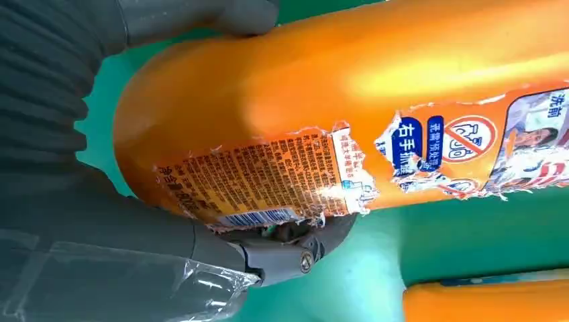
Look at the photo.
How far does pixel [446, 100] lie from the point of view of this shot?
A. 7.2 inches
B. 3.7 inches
B
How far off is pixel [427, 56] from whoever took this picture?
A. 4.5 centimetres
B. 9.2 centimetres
B
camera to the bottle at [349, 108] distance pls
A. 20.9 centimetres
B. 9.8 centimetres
B
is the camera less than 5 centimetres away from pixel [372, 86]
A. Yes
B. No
B
